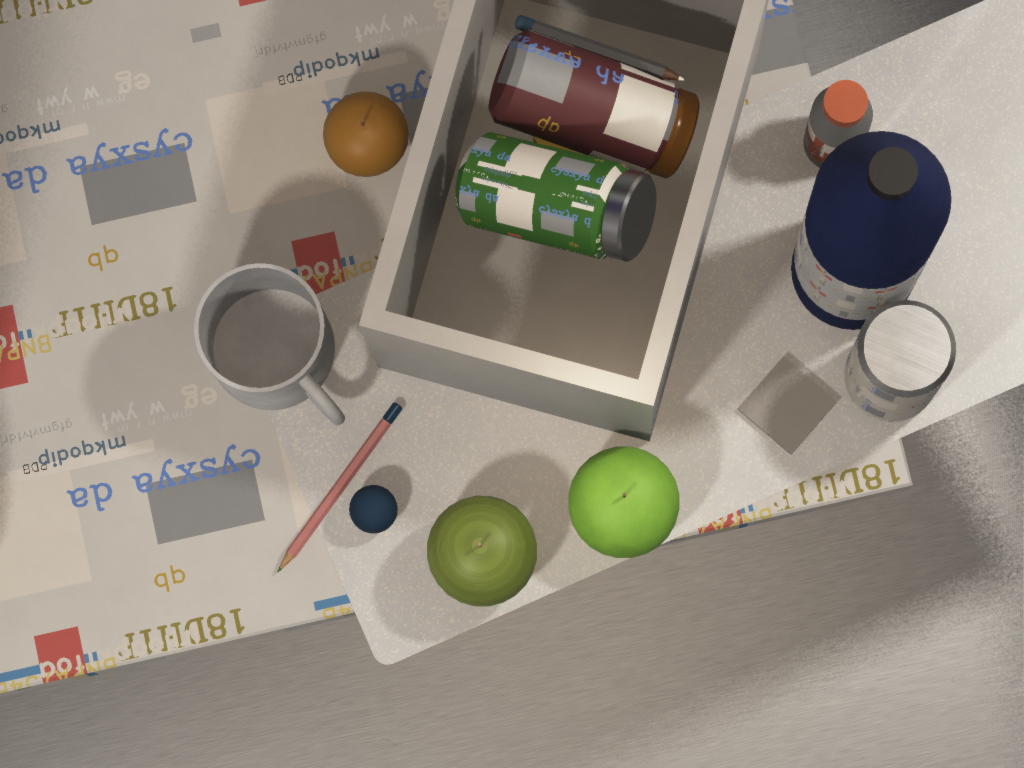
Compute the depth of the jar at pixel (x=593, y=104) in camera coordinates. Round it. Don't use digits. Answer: seven feet
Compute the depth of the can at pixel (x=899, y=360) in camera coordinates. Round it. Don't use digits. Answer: seven feet
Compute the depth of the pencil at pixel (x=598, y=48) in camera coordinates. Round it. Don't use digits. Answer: seven feet
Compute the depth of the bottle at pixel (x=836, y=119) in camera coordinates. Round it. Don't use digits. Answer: seven feet
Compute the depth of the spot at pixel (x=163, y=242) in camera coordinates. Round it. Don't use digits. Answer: seven feet
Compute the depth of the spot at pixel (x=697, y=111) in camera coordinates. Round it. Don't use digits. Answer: seven feet
